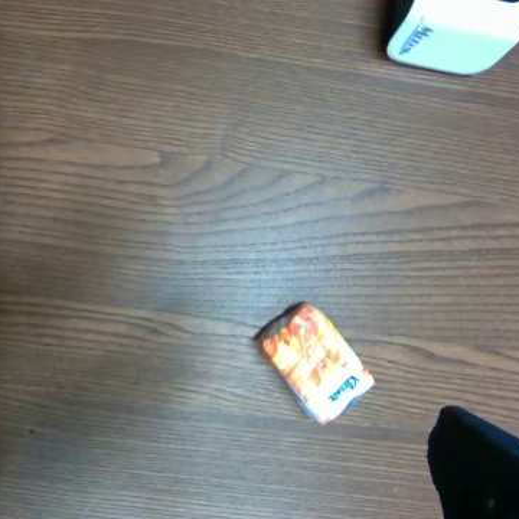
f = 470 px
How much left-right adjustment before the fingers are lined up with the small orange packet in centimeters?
7.6 centimeters right
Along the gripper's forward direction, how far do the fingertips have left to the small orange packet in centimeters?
around 20.3 centimeters
